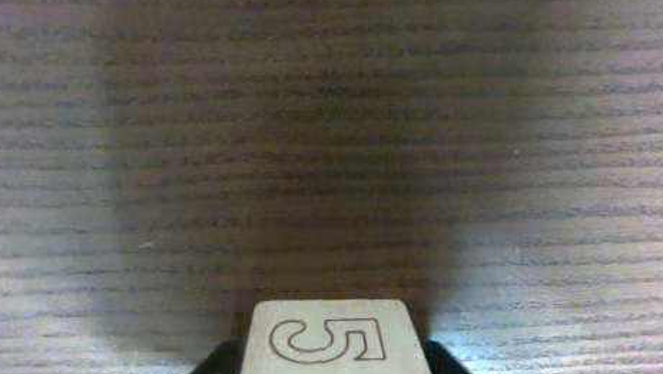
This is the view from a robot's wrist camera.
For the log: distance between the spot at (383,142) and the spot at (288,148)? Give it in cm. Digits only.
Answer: 1.7
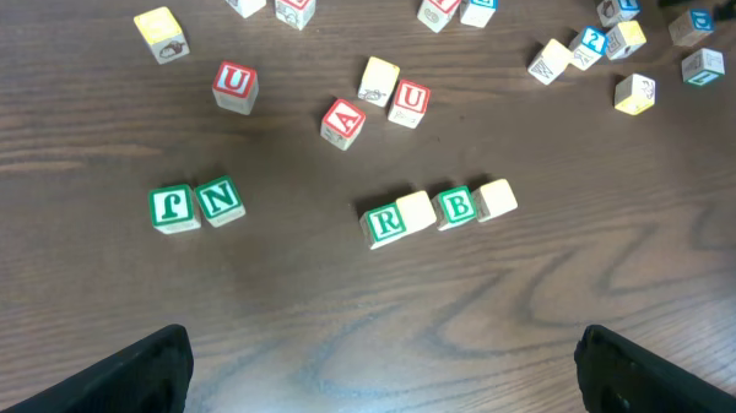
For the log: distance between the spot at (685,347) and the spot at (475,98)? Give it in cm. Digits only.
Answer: 33.7
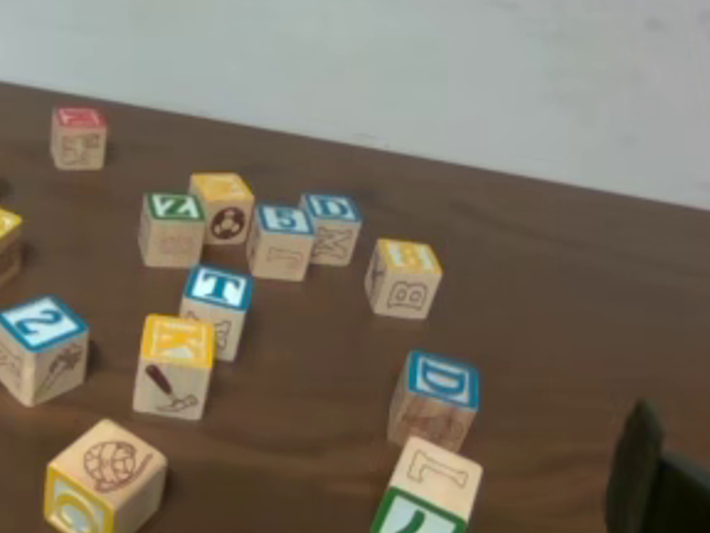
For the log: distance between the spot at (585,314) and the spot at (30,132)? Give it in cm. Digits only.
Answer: 37.3
